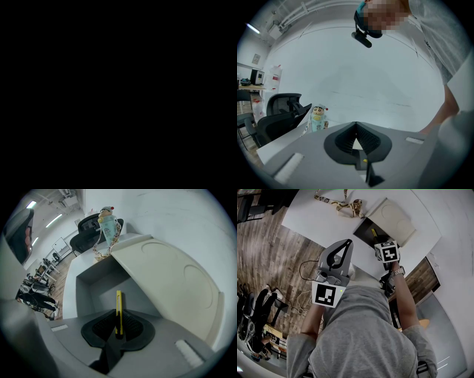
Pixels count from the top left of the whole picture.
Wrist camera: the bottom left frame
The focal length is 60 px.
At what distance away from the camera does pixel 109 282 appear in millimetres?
154

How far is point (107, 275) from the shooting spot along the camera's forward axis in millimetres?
164

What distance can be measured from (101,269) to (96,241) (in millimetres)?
402

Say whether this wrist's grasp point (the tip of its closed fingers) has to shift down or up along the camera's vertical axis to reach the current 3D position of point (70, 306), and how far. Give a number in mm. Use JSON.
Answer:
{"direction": "down", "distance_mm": 30}

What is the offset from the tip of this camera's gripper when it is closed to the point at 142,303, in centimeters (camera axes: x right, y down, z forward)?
(5.6, -0.8, 0.3)

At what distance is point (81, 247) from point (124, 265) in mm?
484

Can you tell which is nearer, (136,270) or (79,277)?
(136,270)

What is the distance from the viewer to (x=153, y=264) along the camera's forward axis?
0.248 ft

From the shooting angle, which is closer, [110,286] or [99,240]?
[110,286]

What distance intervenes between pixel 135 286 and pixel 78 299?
0.416 ft

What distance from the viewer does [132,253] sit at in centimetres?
9.7

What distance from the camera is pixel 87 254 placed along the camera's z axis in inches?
12.90

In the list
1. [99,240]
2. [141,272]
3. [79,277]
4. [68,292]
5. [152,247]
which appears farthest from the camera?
[99,240]

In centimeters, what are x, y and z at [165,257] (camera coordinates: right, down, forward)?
(8.2, -4.4, 7.7)

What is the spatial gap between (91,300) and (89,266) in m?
0.182

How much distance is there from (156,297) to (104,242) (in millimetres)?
486

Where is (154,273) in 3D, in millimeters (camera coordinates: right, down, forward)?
(48, -12, 68)

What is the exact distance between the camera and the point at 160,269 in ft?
0.224

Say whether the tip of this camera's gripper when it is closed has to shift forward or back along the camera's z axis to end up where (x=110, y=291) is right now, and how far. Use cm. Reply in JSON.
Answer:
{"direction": "forward", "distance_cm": 3.4}

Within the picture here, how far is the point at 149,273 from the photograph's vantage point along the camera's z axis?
6.9cm

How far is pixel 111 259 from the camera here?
0.429ft

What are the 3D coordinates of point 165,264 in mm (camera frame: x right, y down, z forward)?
(72, -28, 71)

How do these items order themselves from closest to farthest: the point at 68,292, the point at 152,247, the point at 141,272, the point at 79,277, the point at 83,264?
1. the point at 141,272
2. the point at 152,247
3. the point at 79,277
4. the point at 68,292
5. the point at 83,264

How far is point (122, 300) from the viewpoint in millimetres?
122

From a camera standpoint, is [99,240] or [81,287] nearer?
[81,287]

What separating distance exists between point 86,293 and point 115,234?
287 mm

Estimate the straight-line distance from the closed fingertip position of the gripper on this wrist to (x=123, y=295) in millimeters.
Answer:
35
